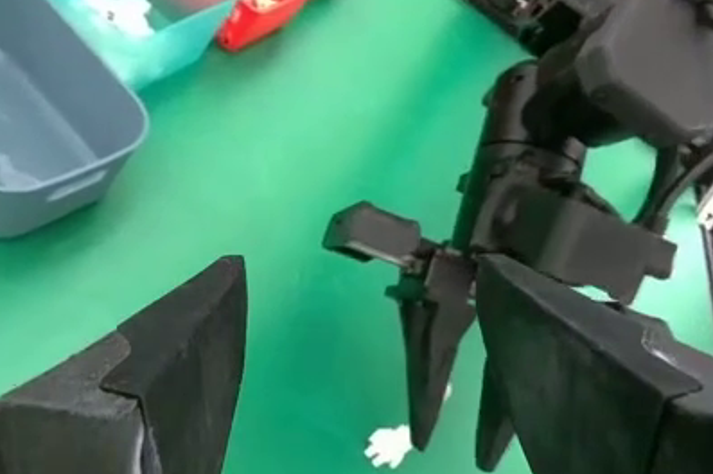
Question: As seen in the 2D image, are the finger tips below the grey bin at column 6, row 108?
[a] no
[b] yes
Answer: [b]

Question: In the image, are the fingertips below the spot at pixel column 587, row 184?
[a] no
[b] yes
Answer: [b]

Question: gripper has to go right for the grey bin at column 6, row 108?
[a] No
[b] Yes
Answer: [a]

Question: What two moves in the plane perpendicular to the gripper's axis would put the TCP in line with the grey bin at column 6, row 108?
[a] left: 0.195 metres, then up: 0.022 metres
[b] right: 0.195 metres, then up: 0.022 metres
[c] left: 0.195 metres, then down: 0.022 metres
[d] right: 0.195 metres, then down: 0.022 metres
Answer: [c]

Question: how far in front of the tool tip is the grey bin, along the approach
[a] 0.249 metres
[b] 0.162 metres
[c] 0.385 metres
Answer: [a]

